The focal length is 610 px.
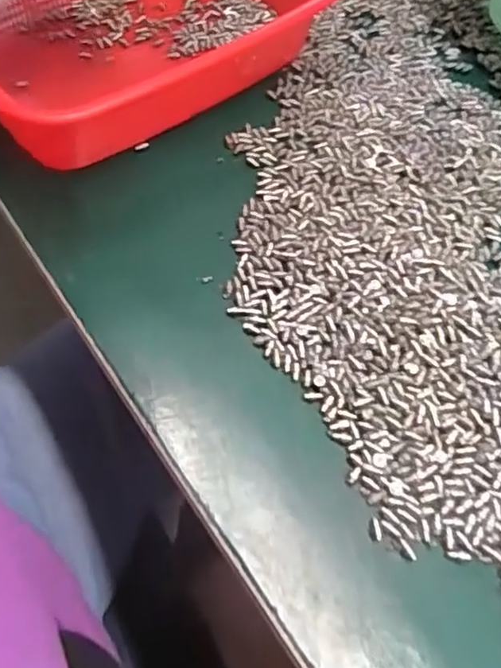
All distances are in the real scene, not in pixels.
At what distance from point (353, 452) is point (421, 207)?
172mm

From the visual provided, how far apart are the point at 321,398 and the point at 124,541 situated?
319 mm

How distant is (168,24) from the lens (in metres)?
0.487

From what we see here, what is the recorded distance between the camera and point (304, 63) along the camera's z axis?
0.481m

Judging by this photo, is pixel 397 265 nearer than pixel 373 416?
No

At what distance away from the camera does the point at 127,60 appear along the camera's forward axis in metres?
0.461

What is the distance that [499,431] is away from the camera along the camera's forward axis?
1.171ft

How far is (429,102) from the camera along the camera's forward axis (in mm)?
470

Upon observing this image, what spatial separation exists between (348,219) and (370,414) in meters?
0.128

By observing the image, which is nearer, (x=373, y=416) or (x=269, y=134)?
(x=373, y=416)

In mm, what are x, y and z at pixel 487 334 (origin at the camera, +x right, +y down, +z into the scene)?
(134, -3, 381)

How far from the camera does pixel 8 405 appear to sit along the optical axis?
1.765 ft

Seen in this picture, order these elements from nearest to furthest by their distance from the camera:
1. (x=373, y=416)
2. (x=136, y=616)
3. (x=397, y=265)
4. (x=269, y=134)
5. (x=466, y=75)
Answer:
(x=373, y=416) < (x=397, y=265) < (x=269, y=134) < (x=466, y=75) < (x=136, y=616)

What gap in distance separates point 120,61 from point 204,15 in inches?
3.74

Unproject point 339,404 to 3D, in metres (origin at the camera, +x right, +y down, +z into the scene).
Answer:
(0.047, 0.035, 0.356)

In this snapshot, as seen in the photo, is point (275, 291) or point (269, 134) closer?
point (275, 291)

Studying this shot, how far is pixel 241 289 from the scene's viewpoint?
38.0 centimetres

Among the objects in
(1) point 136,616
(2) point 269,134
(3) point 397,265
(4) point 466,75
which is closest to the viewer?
(3) point 397,265

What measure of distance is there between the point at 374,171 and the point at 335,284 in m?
0.102

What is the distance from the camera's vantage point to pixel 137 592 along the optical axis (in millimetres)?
631

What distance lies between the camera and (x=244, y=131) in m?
0.439

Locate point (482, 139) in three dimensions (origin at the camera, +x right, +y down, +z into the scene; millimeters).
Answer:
(169, -144, 458)

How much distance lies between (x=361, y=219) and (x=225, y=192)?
109 millimetres
